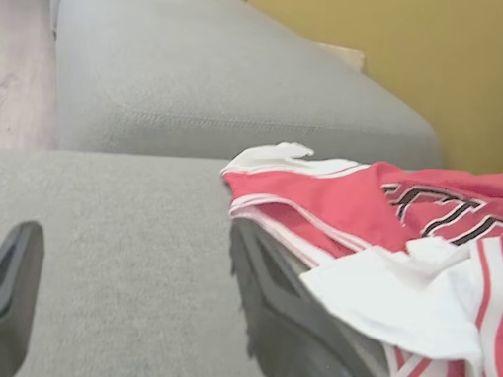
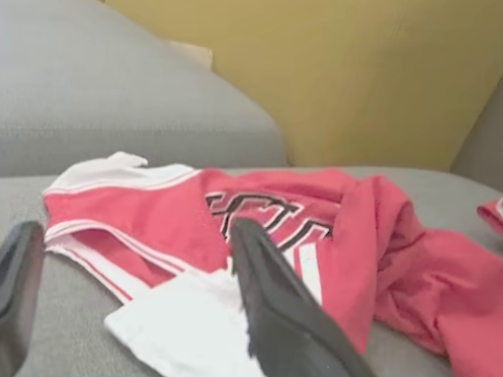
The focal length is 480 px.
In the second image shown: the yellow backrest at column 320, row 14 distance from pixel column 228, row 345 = 68.6 cm
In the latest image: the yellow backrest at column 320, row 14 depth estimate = 81.3 cm
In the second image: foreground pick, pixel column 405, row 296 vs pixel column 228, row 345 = pixel column 228, row 345
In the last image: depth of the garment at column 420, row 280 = 32.1 cm
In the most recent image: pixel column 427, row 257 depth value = 32.3 cm
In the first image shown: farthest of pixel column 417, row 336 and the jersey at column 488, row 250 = the jersey at column 488, row 250
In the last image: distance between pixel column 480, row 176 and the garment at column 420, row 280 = 70.8 cm
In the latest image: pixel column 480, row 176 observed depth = 96.1 cm
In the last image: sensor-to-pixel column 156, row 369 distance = 22.3 cm
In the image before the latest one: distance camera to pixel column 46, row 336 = 21.7 cm
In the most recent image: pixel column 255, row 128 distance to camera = 77.6 cm
